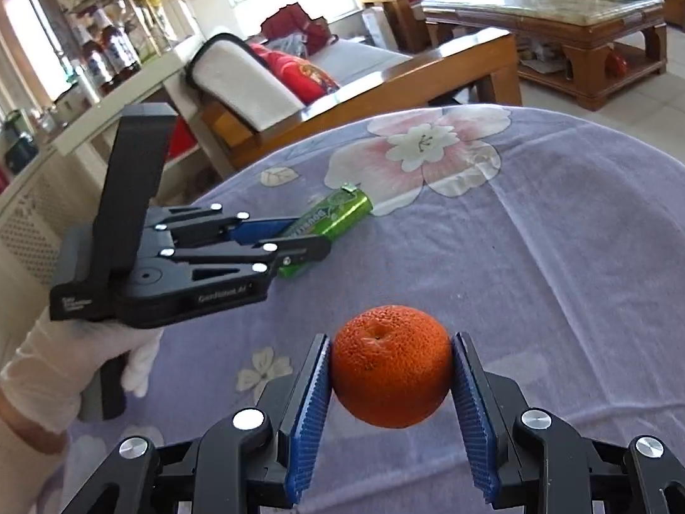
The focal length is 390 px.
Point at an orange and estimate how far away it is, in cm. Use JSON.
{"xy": [390, 367], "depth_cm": 10.1}
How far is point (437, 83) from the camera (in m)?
0.935
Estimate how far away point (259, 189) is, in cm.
34.6
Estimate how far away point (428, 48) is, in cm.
254.1
